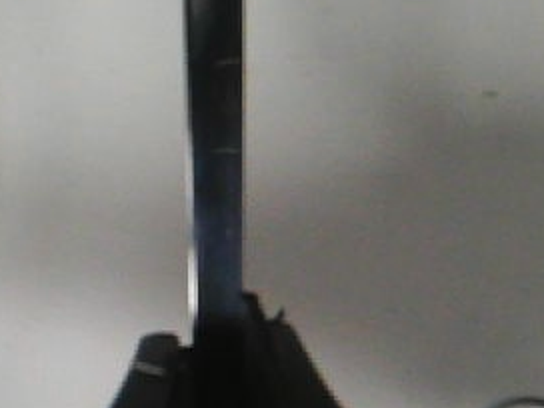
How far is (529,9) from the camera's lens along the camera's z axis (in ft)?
0.60

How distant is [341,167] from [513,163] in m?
0.03

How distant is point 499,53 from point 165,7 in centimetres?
6.3

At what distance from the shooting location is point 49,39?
0.18m

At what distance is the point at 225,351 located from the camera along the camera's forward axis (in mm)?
108

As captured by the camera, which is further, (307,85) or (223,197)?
(307,85)

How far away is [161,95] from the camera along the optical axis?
0.605 ft

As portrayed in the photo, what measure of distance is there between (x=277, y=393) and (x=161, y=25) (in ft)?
0.34

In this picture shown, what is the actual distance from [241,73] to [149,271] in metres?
0.09

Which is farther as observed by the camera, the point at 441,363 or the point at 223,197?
the point at 441,363

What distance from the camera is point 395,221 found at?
18.8 centimetres

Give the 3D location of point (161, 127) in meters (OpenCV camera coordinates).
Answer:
(-0.021, -0.015, 0.185)

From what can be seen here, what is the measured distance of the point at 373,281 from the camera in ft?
0.62

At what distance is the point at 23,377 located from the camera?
0.19m

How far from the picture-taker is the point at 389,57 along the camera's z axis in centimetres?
18.5

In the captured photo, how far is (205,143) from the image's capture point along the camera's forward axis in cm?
10.4

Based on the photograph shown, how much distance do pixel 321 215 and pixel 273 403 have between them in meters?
0.09

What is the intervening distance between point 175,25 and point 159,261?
1.77 inches

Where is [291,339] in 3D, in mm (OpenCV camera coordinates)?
(2, 15, 113)

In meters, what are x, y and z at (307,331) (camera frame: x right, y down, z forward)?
(0.007, 0.024, 0.190)
